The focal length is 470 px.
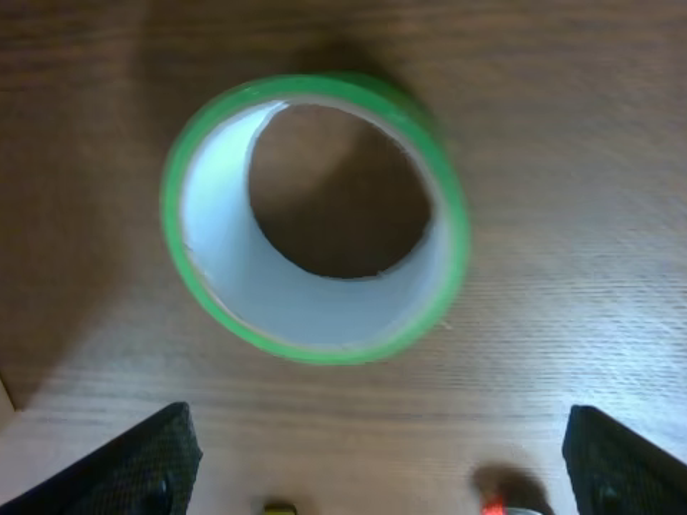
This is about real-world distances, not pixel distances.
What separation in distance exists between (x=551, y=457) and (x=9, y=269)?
0.273 meters

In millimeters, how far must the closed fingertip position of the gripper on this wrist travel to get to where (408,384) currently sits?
126

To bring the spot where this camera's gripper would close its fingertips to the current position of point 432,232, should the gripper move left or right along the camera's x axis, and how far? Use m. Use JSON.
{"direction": "right", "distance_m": 0.028}

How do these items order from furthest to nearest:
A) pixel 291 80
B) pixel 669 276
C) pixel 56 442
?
pixel 56 442, pixel 669 276, pixel 291 80

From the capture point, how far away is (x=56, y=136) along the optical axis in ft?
0.648

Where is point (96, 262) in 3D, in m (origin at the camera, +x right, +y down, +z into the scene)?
(-0.110, 0.002, 0.219)

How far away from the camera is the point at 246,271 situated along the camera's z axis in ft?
0.567

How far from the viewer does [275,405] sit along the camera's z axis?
235mm

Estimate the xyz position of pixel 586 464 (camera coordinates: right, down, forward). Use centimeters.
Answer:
(4.5, 3.9, 8.2)

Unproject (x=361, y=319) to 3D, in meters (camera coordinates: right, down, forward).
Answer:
(0.007, 0.022, 0.166)

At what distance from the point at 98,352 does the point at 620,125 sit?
0.253 m

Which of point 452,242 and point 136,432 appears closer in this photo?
point 136,432

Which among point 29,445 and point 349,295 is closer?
point 349,295

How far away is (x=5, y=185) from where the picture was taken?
0.211 m

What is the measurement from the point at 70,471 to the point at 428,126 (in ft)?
0.474

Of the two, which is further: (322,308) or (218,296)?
(322,308)

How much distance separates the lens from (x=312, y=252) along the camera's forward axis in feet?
0.646

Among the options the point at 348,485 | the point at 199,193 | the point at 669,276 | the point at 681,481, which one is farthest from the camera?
the point at 348,485

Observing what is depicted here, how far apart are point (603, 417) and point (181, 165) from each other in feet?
0.401

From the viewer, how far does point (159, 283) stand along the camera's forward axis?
0.217 metres

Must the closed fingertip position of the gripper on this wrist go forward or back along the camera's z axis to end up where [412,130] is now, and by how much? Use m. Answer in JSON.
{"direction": "forward", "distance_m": 0.026}

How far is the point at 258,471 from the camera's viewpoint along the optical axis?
25.5 cm

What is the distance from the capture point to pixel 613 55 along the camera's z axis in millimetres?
148

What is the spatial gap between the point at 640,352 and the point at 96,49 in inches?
9.81

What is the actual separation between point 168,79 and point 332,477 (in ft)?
0.673

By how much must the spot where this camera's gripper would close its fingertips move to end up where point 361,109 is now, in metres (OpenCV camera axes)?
(-0.003, -0.073, 0.027)

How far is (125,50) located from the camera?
0.178 metres
